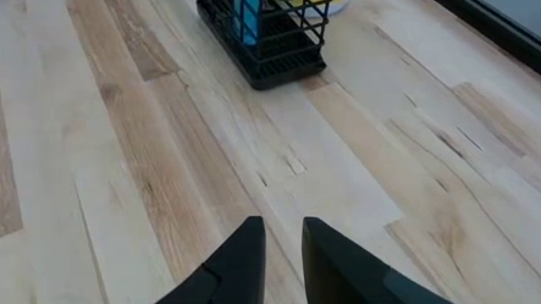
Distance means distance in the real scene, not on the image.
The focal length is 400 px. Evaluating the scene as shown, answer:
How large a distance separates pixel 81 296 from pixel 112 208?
69 mm

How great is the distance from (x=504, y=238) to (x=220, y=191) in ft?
0.702

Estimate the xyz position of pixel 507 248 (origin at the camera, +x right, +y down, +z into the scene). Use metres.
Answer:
(0.170, 0.070, 0.293)

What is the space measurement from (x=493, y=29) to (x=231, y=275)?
0.476 meters

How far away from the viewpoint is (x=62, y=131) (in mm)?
341

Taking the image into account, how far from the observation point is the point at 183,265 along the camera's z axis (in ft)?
0.889

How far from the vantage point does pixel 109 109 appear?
361 millimetres

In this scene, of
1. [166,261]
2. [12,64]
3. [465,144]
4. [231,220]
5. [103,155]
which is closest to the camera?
[166,261]

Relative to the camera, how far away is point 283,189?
315mm

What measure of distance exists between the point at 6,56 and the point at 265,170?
12.09 inches

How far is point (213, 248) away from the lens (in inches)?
11.03

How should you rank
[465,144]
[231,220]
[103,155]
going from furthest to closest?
[465,144]
[103,155]
[231,220]

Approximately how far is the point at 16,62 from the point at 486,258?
462 mm

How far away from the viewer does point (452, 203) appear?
0.315 m

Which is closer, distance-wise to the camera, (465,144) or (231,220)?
(231,220)

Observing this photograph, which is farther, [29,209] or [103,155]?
[103,155]

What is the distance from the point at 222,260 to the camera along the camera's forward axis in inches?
2.99

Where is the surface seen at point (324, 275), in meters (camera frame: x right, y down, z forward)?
(0.011, 0.026, 0.082)

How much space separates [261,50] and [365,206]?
18.5 cm

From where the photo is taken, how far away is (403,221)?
0.302 m

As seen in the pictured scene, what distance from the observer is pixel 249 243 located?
0.085 metres

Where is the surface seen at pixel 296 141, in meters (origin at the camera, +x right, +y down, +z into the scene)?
(0.021, -0.009, 0.347)
